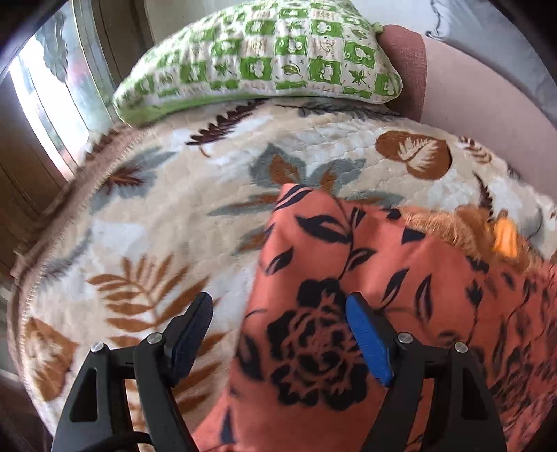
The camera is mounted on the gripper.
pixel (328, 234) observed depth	14.5 cm
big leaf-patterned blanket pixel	(157, 216)
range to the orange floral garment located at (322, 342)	10.9 cm
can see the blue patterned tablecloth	no
